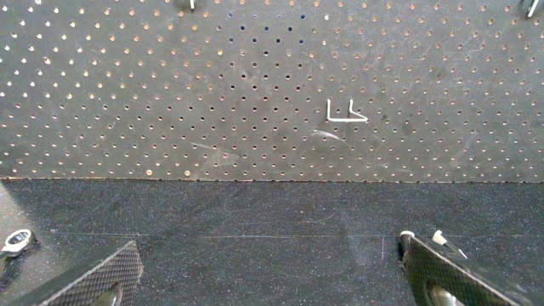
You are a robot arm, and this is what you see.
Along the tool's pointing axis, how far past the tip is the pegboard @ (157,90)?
approximately 25.3 cm
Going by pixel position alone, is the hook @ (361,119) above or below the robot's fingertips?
above
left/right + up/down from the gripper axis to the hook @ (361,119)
11.1 cm to the right, 4.0 cm down
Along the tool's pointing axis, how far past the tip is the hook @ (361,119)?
approximately 26.2 cm
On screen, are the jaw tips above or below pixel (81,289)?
above
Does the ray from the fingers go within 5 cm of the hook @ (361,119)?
no
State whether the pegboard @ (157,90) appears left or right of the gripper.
left
